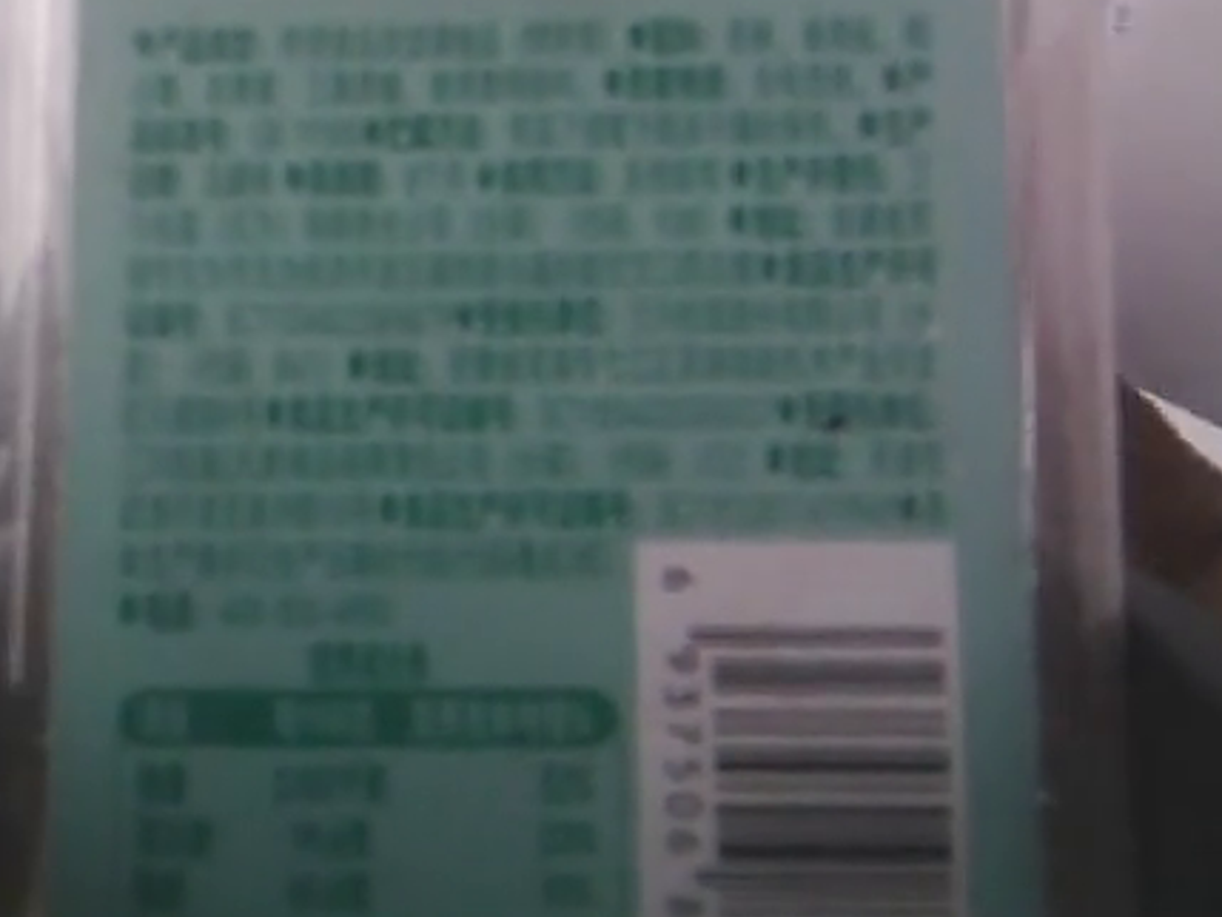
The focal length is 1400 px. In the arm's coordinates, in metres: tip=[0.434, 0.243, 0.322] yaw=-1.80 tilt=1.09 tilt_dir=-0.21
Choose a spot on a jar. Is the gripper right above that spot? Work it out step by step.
Jar: at (536, 206)
Where the gripper would land: (496, 630)
Offset right in the picture ~ 0.003 m
Offset up in the picture ~ -0.007 m (measured in the arm's xy plane; from this camera angle, the point appears above the landing spot)
Picture right, in the arm's axes = (cos(yaw), sin(yaw)) = (cos(-1.80), sin(-1.80)) = (-0.227, -0.974)
Picture up, in the arm's axes = (-sin(yaw), cos(yaw)) = (0.974, -0.227)
Move = offset right * picture right + offset up * picture up = 0.003 * (-0.227, -0.974) + (-0.007) * (0.974, -0.227) = (-0.007, -0.001) m
Target = tip + move = (0.434, 0.243) + (-0.007, -0.001) = (0.427, 0.242) m
Length of the move = sqrt((-0.007)**2 + (-0.001)**2) = 0.007 m
Lined up (within 0.02 m)? 0.007 < 0.02, so yes
